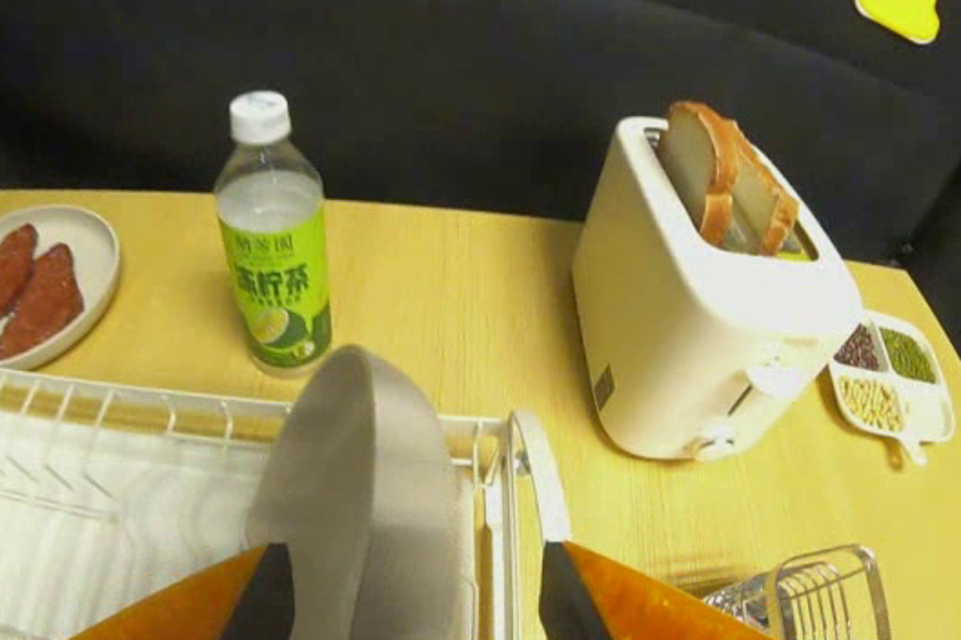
If the box drawn around the toaster is expanded until it covers the bottle near (273, 235) too, which vertical edge of the box stays where it was, the left or right one? Answer: right
After a horizontal flip of the picture, would the toaster sit further to the left or right than the bottle near (273, 235)? Answer: left
